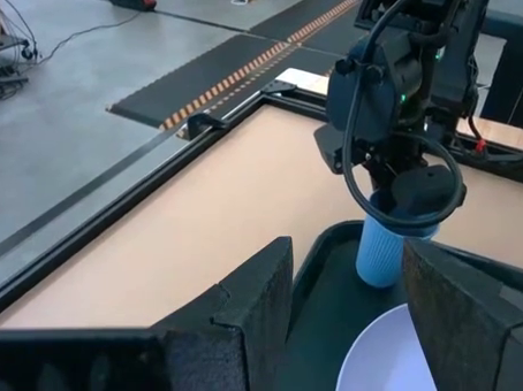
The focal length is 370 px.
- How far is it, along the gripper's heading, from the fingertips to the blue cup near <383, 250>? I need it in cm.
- 30.6 cm forward.
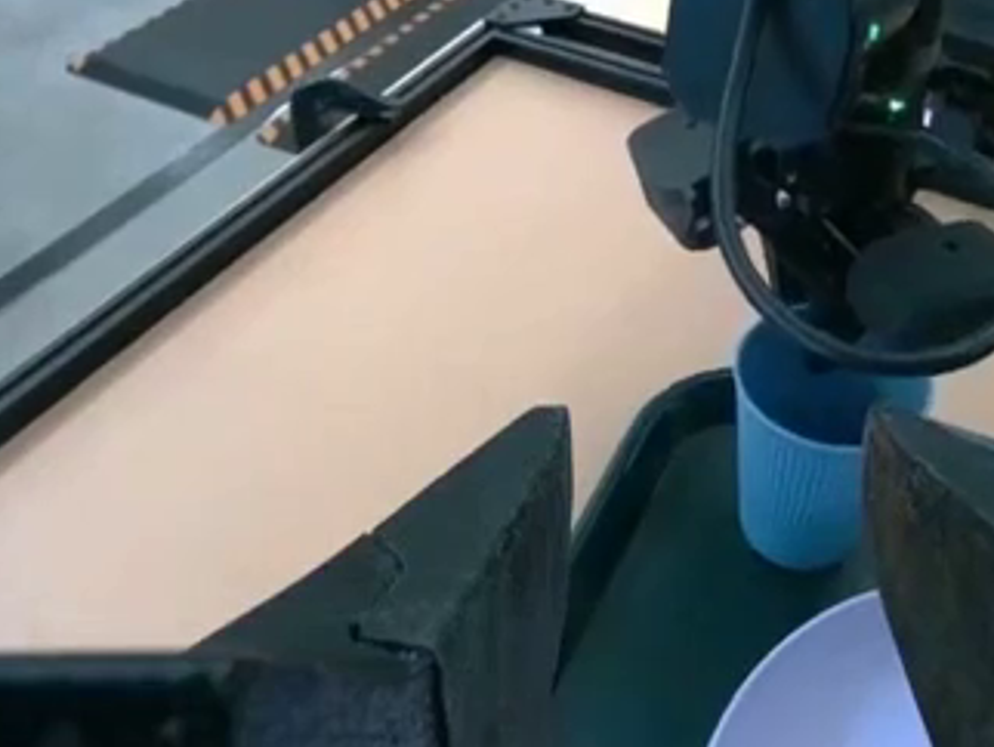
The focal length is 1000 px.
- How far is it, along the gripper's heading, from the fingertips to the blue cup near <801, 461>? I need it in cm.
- 28.6 cm forward.
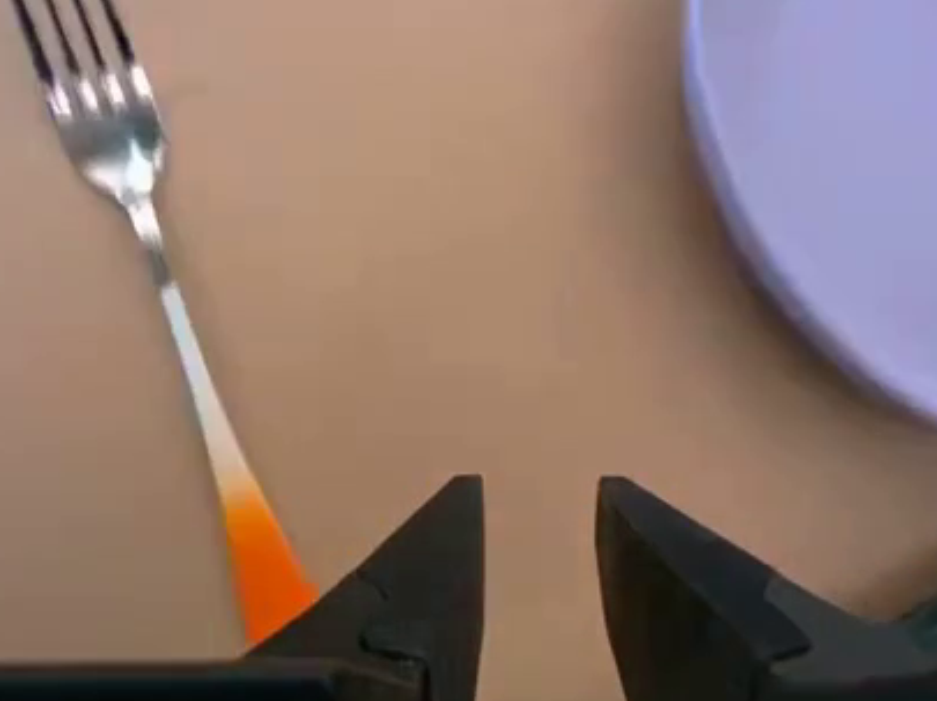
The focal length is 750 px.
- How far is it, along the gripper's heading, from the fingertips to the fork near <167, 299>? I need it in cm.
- 9.6 cm forward.
